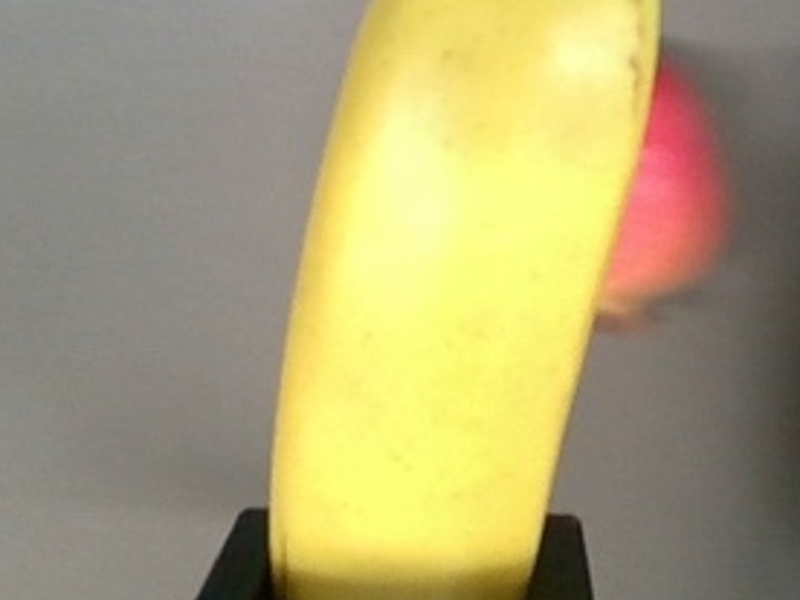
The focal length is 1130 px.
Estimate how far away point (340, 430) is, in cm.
13.3
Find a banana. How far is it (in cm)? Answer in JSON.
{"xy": [488, 120], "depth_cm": 12.1}
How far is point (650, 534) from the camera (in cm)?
38.9
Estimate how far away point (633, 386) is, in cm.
37.5
